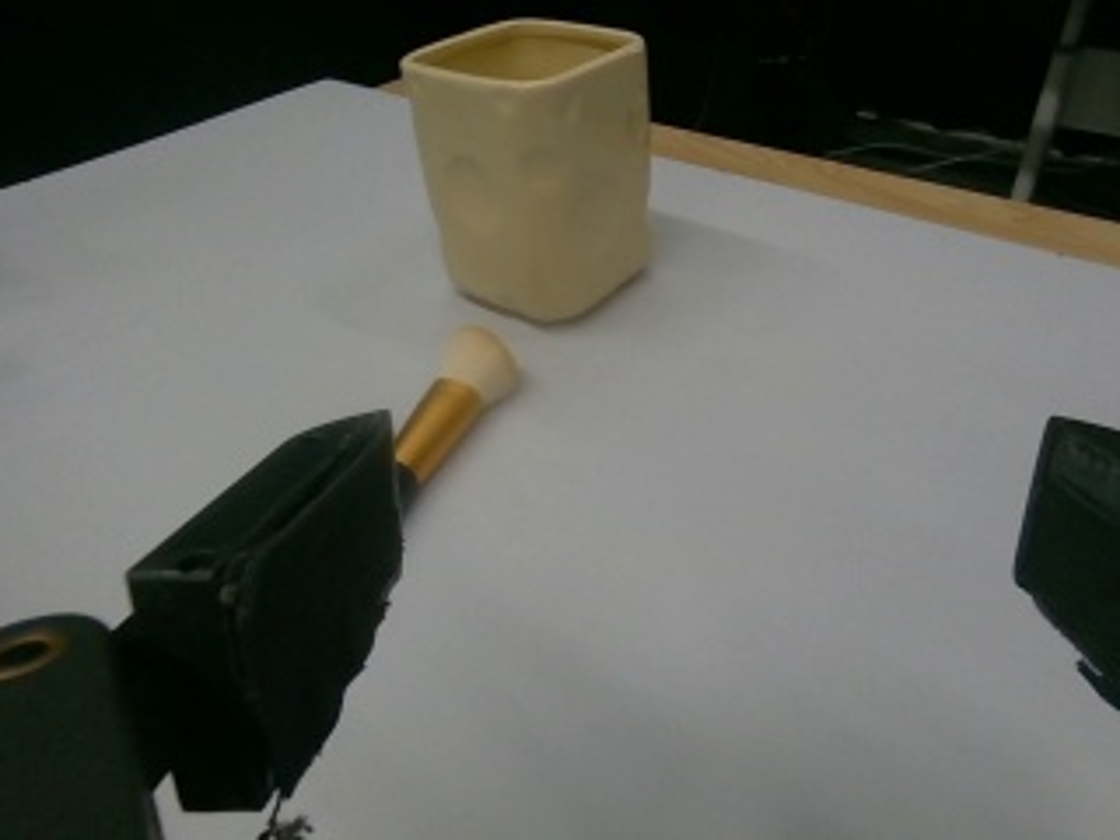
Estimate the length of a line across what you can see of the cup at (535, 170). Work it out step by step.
True span ≈ 10.0 cm
Opposite edges: (427, 192), (650, 147)
Span in pixels = √((650 − 427)² + (192 − 147)²) = 227 px
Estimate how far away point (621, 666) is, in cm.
22.0
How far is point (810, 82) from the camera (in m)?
1.73
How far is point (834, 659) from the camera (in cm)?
21.9
